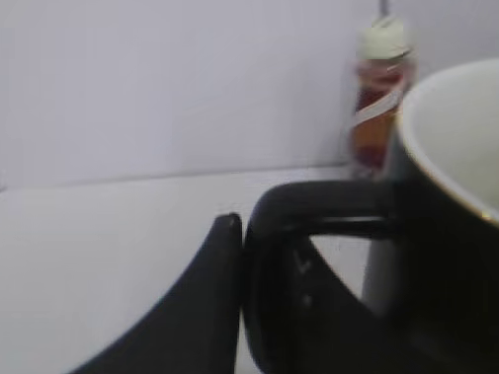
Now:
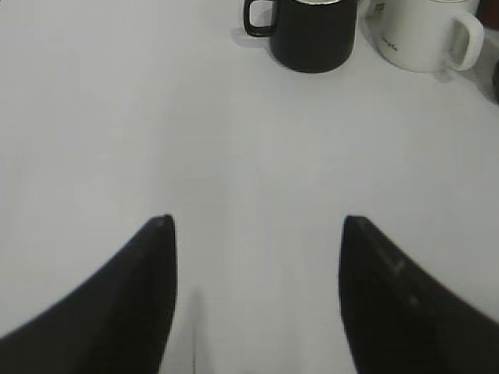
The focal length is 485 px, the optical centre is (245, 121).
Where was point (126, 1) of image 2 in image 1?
[102, 264]
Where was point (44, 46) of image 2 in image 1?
out of view
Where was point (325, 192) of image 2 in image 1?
out of view
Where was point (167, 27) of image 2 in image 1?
hidden
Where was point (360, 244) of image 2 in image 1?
on the gripper
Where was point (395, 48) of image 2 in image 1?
out of view
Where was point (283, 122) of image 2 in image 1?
out of view
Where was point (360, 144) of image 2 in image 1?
out of view
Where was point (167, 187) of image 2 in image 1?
out of view
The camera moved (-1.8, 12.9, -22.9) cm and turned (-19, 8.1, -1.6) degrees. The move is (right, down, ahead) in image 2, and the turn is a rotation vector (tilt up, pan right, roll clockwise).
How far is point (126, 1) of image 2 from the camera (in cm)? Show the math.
Match in image 1: (102, 264)
Lens distortion: small
With the camera's turn undone = (102, 264) rotated by (19, -8.1, 1.6) degrees = (29, 97)
Shift in x = 29 - 126 = -97 px
Pixels from centre = 29 - 245 = -216 px
Depth = (focal length * move right - pixels from centre * move ahead) / shift = (485 * (-1.8) - (-216) * (-22.9)) / (-97) = (-873 - 4946.4) / (-97) = -5819.4 / (-97) = 60.0 cm
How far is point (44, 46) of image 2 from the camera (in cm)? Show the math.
Match in image 1: out of view, so can't triangulate
Depth by eye ≈ 54.2 cm
